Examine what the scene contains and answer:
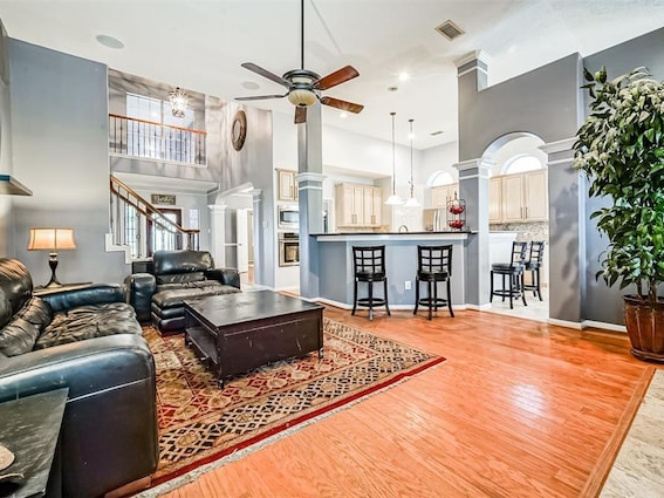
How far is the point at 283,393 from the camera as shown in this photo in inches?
92.6

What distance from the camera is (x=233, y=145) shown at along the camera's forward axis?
8436mm

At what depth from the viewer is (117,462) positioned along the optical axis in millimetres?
1414

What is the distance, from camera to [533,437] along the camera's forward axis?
180cm

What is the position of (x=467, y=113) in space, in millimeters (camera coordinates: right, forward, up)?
(2054, 4867, 2046)

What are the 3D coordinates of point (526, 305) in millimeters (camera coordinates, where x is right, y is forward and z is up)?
(3063, 5049, -884)

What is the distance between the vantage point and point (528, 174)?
22.4 ft

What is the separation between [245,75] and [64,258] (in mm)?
3620

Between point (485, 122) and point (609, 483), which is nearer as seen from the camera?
point (609, 483)

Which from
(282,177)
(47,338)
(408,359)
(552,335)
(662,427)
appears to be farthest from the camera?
(282,177)

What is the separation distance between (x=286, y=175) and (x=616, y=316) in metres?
5.75

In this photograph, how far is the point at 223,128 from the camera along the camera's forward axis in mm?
9171

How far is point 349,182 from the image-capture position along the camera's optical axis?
8.90 m

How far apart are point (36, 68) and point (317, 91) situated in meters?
3.70

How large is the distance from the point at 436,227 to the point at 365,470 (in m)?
7.81

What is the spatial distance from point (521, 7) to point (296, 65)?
2.91 meters

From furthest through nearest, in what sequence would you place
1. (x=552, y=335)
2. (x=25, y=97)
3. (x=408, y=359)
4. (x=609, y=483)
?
(x=25, y=97), (x=552, y=335), (x=408, y=359), (x=609, y=483)

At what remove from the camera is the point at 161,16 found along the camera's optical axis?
3.74 meters

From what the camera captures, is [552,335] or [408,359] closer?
[408,359]

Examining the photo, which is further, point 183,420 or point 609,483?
point 183,420

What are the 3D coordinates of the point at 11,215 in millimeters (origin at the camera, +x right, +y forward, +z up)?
(-3840, 4049, 407)

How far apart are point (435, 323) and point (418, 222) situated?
5.50 metres

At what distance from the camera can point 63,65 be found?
14.6 ft
